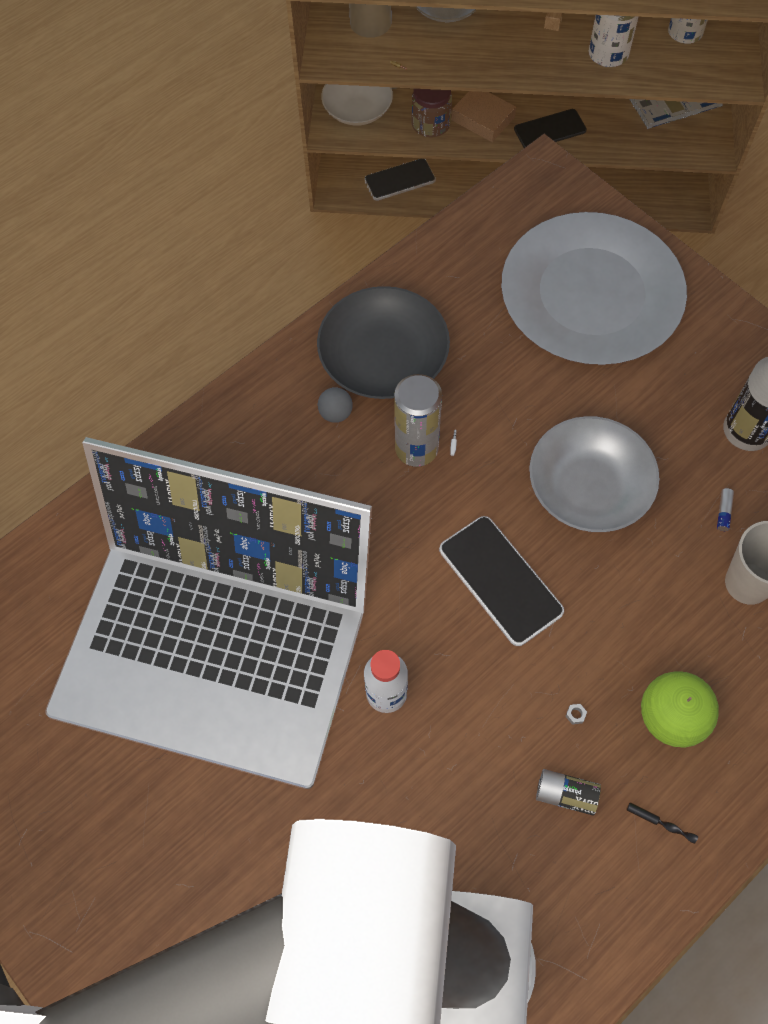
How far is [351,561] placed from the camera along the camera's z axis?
3.707ft

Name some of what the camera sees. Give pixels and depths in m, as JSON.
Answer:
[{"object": "bottle", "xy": [386, 681], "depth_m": 1.078}, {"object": "laptop", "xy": [216, 614], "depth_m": 1.205}]

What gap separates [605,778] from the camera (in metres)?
1.136

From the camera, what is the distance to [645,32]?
2.073m

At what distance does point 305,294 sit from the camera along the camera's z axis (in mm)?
2291

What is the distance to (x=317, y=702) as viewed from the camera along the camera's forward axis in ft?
3.812

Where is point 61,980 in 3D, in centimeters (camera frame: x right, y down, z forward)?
(-32.2, 46.8, 106.2)

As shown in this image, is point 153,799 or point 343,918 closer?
point 343,918

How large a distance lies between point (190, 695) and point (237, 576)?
0.143 metres

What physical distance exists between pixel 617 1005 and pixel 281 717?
17.46 inches

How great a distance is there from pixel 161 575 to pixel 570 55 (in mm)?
1404

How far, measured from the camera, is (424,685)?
118.0cm

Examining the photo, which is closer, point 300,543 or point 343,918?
point 343,918

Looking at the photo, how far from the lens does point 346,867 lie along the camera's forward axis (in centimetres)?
60.0

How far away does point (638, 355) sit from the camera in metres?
1.334

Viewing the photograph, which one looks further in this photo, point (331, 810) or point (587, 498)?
point (587, 498)

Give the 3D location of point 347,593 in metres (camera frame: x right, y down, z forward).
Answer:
(-0.040, 0.090, 1.179)

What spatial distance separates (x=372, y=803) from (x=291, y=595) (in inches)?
9.77
